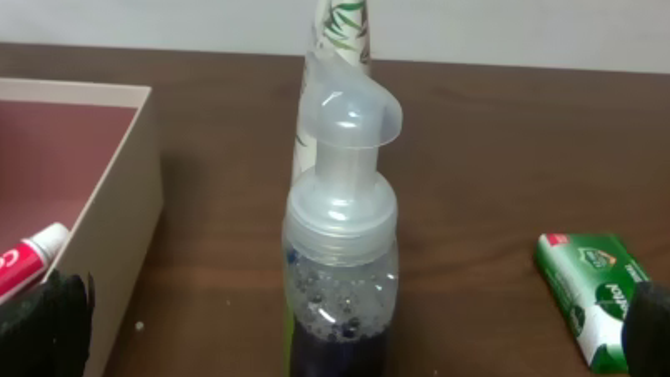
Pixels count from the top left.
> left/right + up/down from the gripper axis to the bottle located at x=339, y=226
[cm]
To center the bottle located at x=339, y=226 on the tool axis, the gripper moves 0.6 centimeters left and 3.6 centimeters down.
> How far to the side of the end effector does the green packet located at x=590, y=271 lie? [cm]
Compared with the fingertips, the green packet located at x=590, y=271 sits off to the side by 13.7 centimeters right.
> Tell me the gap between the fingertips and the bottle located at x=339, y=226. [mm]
The gap between the jaw tips and the bottle located at x=339, y=226 is about 89 millimeters.
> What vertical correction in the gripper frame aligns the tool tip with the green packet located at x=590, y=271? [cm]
The up/down offset of the green packet located at x=590, y=271 from the tool axis, in the gripper frame, is 13.8 centimeters down.
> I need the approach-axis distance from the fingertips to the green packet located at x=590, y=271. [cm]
The fingertips would come level with the green packet located at x=590, y=271 after a forward move of 18.1 centimeters.
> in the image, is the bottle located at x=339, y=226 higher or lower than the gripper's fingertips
The bottle located at x=339, y=226 is higher in the image.
